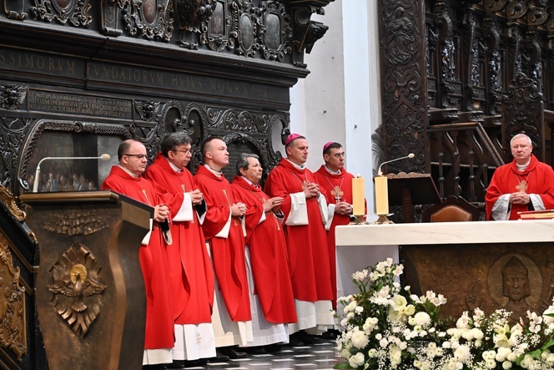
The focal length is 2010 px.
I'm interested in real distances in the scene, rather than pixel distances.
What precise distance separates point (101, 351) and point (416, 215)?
54.5ft

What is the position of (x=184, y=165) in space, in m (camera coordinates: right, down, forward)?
(-0.92, -0.19, 19.98)

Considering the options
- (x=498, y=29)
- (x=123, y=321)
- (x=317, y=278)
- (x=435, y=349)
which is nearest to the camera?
(x=123, y=321)

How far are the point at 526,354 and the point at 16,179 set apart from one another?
5.55 m

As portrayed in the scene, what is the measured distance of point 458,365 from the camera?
13.7 metres

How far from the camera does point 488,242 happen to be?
560 inches

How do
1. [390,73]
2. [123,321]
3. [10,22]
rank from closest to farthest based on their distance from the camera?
[123,321] → [10,22] → [390,73]

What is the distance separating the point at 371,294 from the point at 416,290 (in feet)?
2.22

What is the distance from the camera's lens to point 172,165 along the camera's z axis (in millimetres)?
19452

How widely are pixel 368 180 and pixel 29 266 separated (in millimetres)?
13261

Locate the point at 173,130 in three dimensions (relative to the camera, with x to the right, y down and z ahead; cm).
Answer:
(-109, -57, 2101)

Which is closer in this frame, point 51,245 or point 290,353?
point 51,245

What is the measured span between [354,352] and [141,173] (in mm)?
4901

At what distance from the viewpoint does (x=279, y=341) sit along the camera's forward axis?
20763 millimetres

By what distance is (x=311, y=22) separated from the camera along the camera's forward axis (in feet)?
79.1

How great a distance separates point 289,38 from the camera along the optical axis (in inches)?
947

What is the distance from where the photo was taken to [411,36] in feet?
89.9

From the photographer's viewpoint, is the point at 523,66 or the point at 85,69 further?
the point at 523,66

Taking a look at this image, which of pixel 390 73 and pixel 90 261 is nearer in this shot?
pixel 90 261

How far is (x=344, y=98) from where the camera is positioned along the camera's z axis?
2648 centimetres

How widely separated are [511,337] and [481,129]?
12717 mm

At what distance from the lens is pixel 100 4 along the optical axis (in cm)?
1904

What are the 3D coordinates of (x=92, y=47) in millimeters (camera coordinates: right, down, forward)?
(-1739, -1295, 18887)
